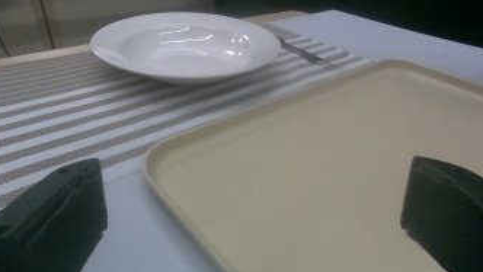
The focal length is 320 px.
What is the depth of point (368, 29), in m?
0.56
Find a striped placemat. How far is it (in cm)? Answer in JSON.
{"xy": [61, 109], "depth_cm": 29.2}
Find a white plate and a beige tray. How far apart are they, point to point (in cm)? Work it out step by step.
White plate: at (184, 48), depth ~ 41.5 cm
Beige tray: at (278, 182), depth ~ 22.6 cm
Difference across the image ~ 18.1 cm
Depth difference = 41.5 - 22.6 = 18.9 cm
Distance = sqrt(difference across the image**2 + depth difference**2) = sqrt(18.1**2 + 18.9**2) = 26.2 cm
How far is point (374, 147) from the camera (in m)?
0.27
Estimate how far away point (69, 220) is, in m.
0.07
